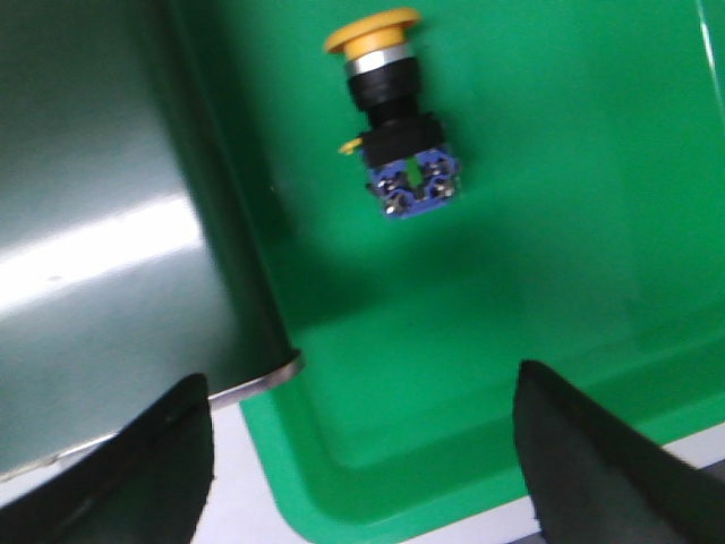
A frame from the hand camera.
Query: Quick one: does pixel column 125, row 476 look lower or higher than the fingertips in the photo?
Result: lower
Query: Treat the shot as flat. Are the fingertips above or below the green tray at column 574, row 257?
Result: below
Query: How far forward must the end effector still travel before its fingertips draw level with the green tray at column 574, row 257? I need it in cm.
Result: 13.8
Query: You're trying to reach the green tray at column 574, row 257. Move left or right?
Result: right
